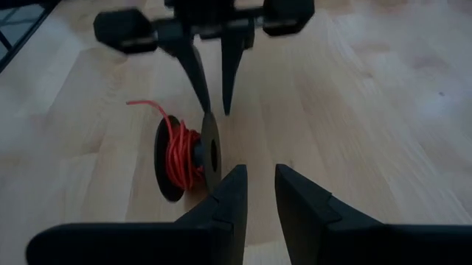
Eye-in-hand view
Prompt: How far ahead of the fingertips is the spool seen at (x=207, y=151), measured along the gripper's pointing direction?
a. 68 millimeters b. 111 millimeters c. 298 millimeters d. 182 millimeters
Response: a.

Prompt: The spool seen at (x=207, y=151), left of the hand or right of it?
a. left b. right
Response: a.

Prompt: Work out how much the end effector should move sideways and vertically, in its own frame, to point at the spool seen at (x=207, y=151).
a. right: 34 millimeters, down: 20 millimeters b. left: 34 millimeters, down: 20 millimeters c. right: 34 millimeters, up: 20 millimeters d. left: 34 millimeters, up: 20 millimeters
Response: b.

